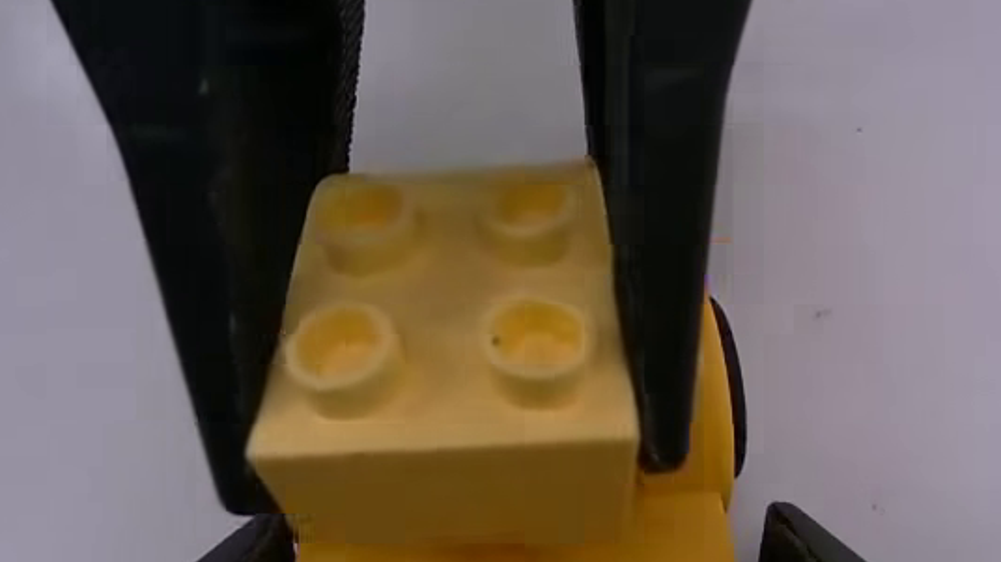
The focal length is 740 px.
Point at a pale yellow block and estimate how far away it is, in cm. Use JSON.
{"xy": [451, 480], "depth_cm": 6.7}
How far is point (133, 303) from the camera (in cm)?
14.3
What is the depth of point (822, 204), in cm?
14.4
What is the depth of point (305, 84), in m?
0.094
